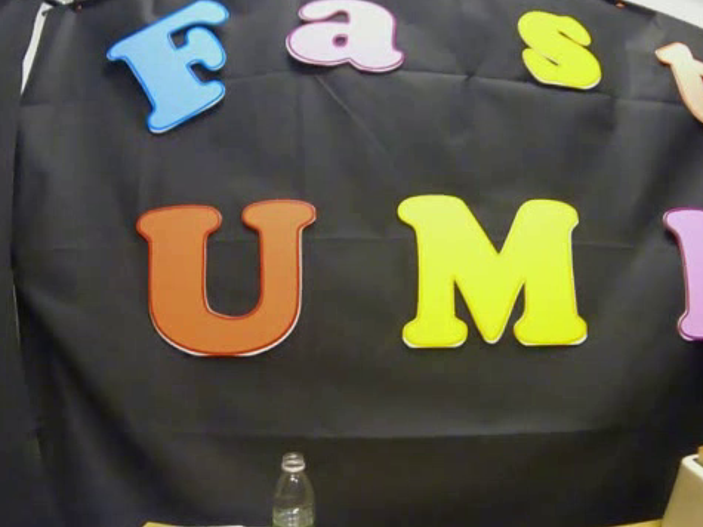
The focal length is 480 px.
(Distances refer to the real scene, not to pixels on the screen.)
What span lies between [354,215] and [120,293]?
1.413 ft

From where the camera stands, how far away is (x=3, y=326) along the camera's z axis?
66.0 centimetres

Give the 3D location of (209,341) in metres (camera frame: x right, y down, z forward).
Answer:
(-0.234, 0.142, 0.745)

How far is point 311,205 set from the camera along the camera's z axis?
80.1 centimetres

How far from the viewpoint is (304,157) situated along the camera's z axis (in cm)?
80.8

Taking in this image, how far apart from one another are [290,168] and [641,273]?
26.15 inches

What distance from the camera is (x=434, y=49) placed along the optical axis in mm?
841

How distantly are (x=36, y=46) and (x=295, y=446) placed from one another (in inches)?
43.40

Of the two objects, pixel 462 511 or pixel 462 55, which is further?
pixel 462 55

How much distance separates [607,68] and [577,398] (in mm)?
765

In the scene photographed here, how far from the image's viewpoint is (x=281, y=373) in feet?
2.448

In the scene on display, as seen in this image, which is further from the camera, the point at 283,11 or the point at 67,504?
the point at 283,11

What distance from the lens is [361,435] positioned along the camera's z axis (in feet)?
2.407

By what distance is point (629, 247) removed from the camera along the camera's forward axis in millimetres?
778

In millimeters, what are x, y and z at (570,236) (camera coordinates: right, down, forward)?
(396, -73, 796)

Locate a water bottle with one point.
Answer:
(292,502)

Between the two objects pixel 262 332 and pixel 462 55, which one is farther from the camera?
pixel 462 55

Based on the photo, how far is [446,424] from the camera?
74.3 centimetres
